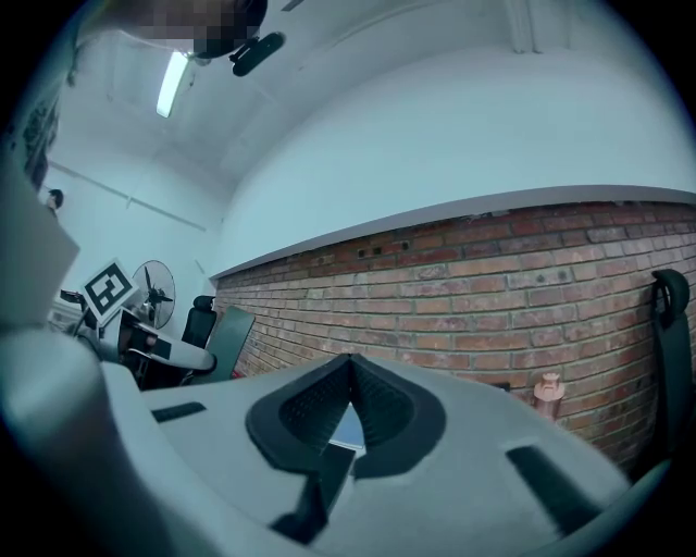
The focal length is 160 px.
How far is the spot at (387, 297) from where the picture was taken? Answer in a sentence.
The spot at (387, 297) has a depth from the camera of 23.5 inches.
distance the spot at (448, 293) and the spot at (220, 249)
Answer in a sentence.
distance from the spot at (448, 293) to the spot at (220, 249) is roughly 95.6 inches
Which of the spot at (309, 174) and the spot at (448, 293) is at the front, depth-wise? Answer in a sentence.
Between the spot at (309, 174) and the spot at (448, 293), the one more in the foreground is the spot at (448, 293).
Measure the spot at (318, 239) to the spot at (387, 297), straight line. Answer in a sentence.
The real-world distance between the spot at (318, 239) and the spot at (387, 297) is approximately 15.8 inches.
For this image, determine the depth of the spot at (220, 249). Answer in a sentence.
Relative to the camera, the spot at (220, 249) sits at a depth of 70.9 inches.
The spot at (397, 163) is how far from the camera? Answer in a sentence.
In this image, the depth of the spot at (397, 163) is roughly 21.6 inches.
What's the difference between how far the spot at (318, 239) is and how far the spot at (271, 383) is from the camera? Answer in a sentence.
From the viewpoint, the spot at (318, 239) is farther than the spot at (271, 383) by approximately 26.1 inches.
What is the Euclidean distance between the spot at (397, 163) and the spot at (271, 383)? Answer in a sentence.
A straight line from the spot at (397, 163) to the spot at (271, 383) would be 28.3 inches long.
